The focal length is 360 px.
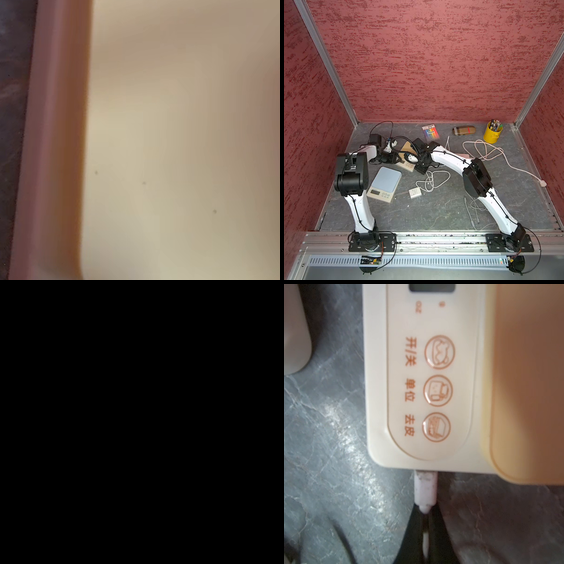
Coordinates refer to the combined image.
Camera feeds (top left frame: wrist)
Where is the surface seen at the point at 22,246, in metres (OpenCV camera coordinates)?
(-0.030, 0.026, 0.089)

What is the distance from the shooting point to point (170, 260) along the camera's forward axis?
0.09 meters

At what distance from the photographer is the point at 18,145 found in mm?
99

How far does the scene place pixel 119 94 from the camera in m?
0.09

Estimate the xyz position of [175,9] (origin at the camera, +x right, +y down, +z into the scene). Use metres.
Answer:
(0.008, -0.032, 0.098)

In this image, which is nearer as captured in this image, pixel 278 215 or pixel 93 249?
pixel 93 249

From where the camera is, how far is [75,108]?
0.09 meters

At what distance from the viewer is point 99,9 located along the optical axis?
0.09m

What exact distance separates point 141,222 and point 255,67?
0.06 m

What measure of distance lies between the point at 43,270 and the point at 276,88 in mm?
83

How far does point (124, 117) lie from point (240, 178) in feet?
0.13

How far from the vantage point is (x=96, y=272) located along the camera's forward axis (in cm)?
8.4

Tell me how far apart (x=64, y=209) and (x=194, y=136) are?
39 mm

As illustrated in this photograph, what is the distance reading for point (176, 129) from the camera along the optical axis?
0.10m

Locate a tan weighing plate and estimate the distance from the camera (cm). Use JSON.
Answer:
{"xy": [245, 70], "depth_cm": 11.0}

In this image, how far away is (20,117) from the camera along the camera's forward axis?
3.91 inches

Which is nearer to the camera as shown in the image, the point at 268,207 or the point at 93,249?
the point at 93,249
